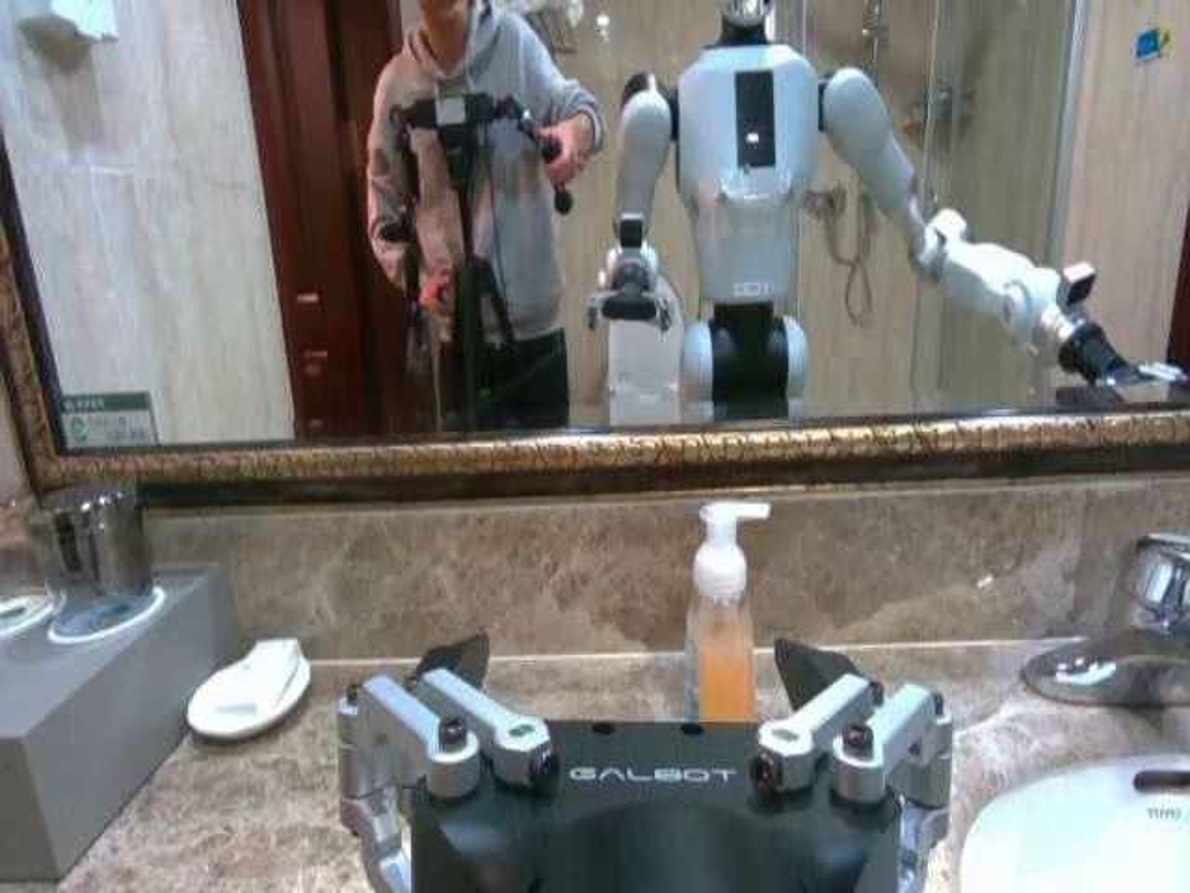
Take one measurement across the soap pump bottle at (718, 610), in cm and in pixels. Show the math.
Actual span ≈ 4.0 cm
Endpoints: (689, 609), (750, 613)
Apparent span = sqrt((750 - 689)^2 + (613 - 609)^2) = 61 px
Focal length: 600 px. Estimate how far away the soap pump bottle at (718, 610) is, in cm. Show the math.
Depth = focal length * actual span / apparent span = 600 * 4.0 / 61 = 39.3 cm
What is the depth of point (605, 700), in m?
0.453
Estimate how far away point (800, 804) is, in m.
0.103
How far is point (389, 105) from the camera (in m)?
1.204
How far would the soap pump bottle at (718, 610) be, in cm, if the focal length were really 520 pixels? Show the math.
Depth = focal length * actual span / apparent span = 520 * 4.0 / 61 = 34.1 cm
